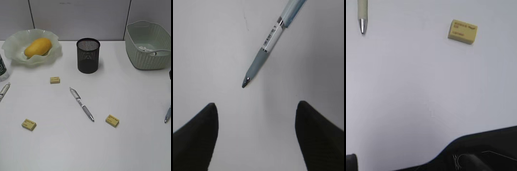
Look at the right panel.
To reach the pen @ (362, 14), how far do I go left or right, up or down, forward or back? Roughly is fine. Tell me briefly.
Move the gripper 0.05 meters left, 0.07 meters up and 0.21 meters forward.
Do the fingers need to come up or go down in the wrist cam's view to aim at the eraser @ (462, 31)? Tell me briefly.
Up, as the camera sees it.
Still short of the eraser @ (462, 31) after the jaws advance 0.36 meters straight ahead? (Y/N)
N
